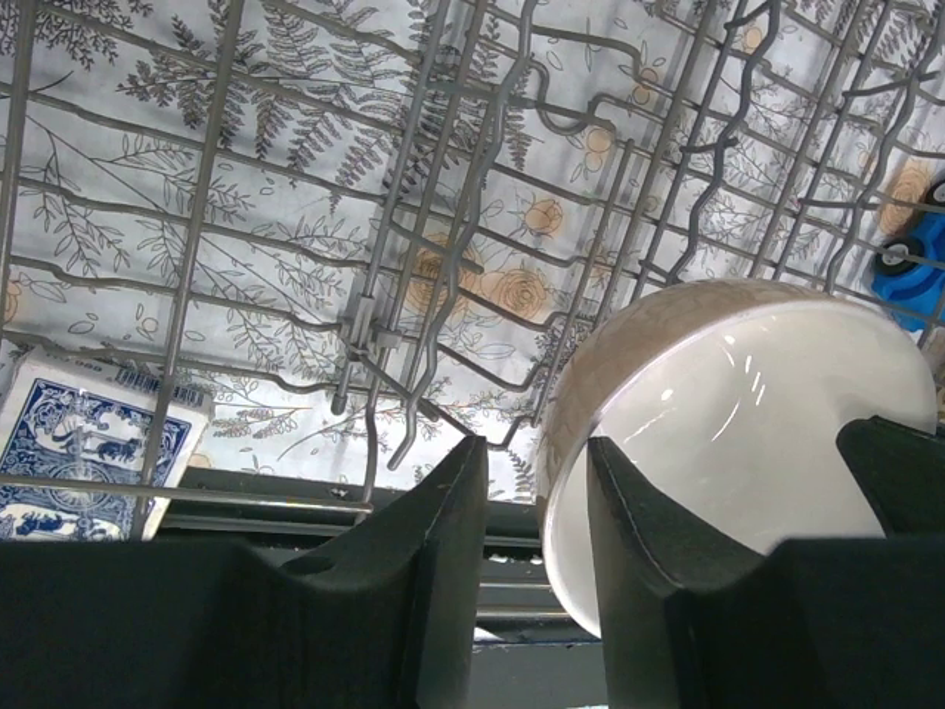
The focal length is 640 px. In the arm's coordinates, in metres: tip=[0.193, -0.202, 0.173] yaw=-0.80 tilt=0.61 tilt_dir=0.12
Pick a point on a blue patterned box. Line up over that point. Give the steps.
Blue patterned box: pixel (74, 417)
Spot straight below the gripper: (409, 278)
Gap right in the picture ~ -0.134 m
Gap up in the picture ~ -0.039 m
Picture right, in the arm's axes = (cos(yaw), sin(yaw)) = (cos(-0.80), sin(-0.80)) = (0.697, -0.717)
Picture up, in the arm's axes = (-sin(yaw), cos(yaw)) = (0.717, 0.697)
Move = gap right * picture right + gap up * picture up = -0.134 * (0.697, -0.717) + (-0.039) * (0.717, 0.697) = (-0.121, 0.069) m
New position = tip + move = (0.193, -0.202) + (-0.121, 0.069) = (0.072, -0.133) m
Distance to move = sqrt((-0.121)**2 + 0.069**2) = 0.139 m
Lined up before moving (within 0.02 m)? 0.139 >= 0.02, so no
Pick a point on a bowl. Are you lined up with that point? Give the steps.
Bowl: pixel (727, 372)
Spot straight below the gripper: (409, 278)
Gap right in the picture ~ 0.068 m
Gap up in the picture ~ -0.002 m
Picture right, in the arm's axes = (cos(yaw), sin(yaw)) = (cos(-0.80), sin(-0.80)) = (0.697, -0.717)
Picture up, in the arm's axes = (-sin(yaw), cos(yaw)) = (0.717, 0.697)
Move = gap right * picture right + gap up * picture up = 0.068 * (0.697, -0.717) + (-0.002) * (0.717, 0.697) = (0.046, -0.050) m
New position = tip + move = (0.193, -0.202) + (0.046, -0.050) = (0.239, -0.252) m
Distance to move = sqrt(0.046**2 + (-0.050)**2) = 0.068 m
Lined up (within 0.02 m)? 0.068 >= 0.02, so no
